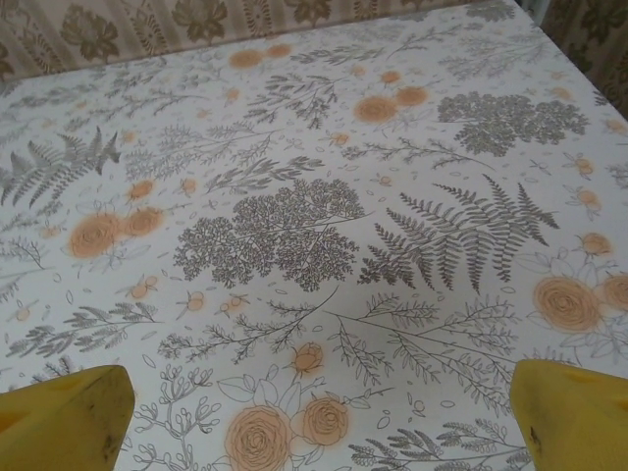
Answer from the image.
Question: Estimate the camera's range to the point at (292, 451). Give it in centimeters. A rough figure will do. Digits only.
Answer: 22

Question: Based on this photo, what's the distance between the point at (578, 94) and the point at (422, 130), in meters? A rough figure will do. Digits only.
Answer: 0.16

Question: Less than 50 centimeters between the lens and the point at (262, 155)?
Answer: yes

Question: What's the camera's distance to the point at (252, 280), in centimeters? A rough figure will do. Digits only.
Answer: 28

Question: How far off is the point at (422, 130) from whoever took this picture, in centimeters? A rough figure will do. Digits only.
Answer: 36

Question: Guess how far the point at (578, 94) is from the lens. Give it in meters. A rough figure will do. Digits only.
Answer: 0.36

